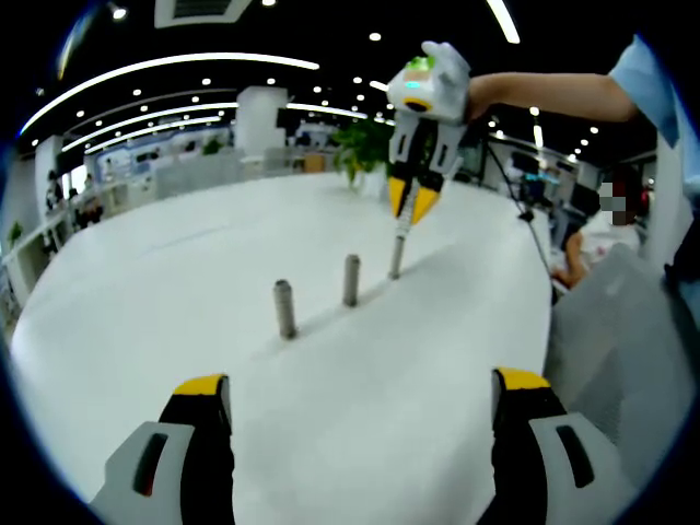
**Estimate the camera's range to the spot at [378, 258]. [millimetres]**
Approximately 357 mm.

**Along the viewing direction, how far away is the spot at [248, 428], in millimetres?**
It's 119 mm away.

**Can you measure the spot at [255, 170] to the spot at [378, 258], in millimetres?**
Approximately 2768 mm.

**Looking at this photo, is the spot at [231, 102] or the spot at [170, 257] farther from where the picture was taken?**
The spot at [231, 102], I'd say.

